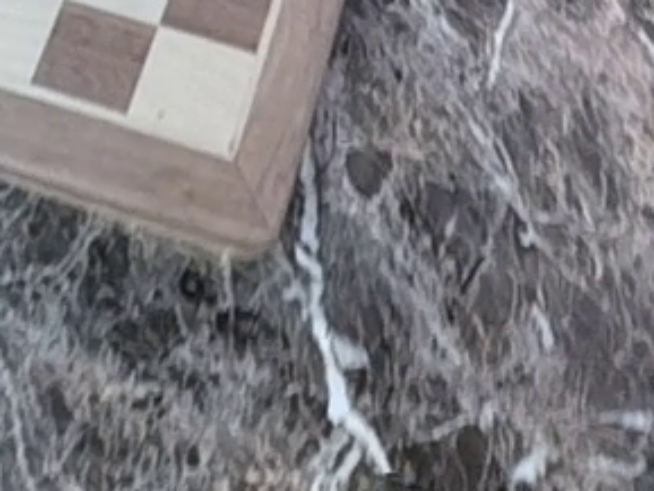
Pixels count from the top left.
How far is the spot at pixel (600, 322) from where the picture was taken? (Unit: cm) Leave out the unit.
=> 26
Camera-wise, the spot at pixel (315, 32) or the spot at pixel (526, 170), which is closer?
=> spot at pixel (315, 32)
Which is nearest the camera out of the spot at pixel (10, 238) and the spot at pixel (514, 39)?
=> spot at pixel (10, 238)
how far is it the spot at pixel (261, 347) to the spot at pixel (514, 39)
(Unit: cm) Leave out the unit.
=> 14
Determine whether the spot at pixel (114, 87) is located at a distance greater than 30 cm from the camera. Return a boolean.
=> False
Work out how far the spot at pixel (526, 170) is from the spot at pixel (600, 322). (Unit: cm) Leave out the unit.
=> 6
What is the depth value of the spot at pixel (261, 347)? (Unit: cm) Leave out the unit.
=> 24
